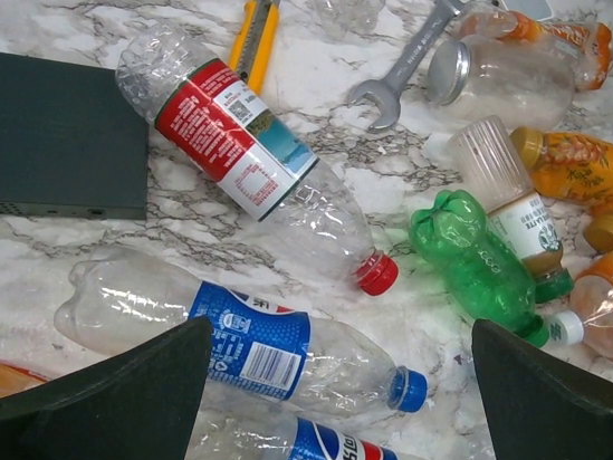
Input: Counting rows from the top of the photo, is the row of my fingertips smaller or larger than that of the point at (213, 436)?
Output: Smaller
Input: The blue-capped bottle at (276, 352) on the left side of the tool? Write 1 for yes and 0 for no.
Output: 1
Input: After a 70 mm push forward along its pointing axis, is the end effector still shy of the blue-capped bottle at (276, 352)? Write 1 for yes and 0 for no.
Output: 0
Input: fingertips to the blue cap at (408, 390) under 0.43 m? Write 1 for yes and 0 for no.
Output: 1
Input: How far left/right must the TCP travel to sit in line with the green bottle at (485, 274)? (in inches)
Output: Right 4.1 in
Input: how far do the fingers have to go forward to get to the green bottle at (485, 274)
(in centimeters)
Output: Roughly 13.6 cm
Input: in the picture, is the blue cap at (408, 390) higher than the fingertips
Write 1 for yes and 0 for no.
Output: 0
